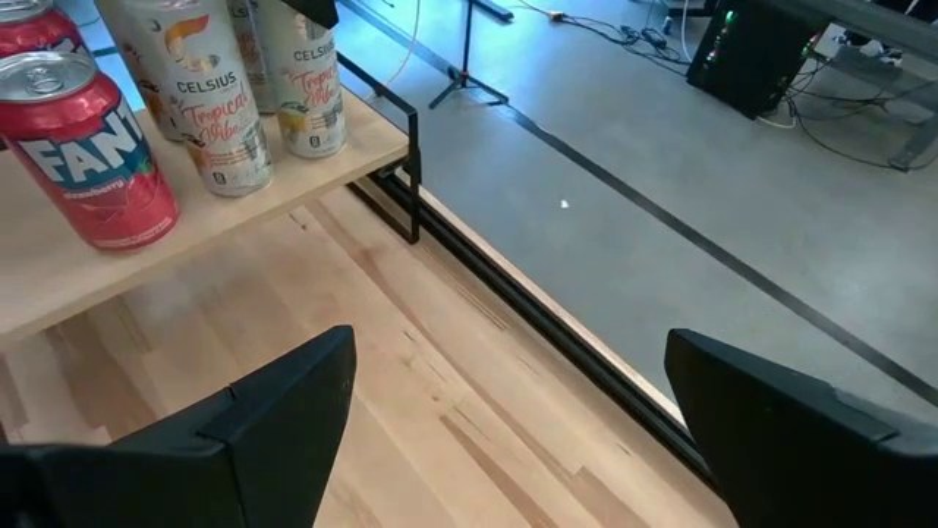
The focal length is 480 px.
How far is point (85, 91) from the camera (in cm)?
26.5
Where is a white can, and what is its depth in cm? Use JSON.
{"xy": [298, 43], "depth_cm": 35.2}
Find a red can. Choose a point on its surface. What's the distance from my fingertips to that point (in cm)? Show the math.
Where the fingertips would meet: at (524, 344), depth ≈ 10.9 cm
Red can: at (69, 129), depth ≈ 26.0 cm
Ahead = object depth − fingertip depth = 26.0 − 10.9 = 15.1 cm
Right of the fingertips ≈ -23.8 cm
Down from the fingertips ≈ -9.3 cm
Total distance = √(ahead² + right² + down²) = √(15.1² + (-23.8)² + (-9.3)²) = 29.7 cm
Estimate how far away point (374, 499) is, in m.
0.387
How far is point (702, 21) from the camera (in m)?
3.076
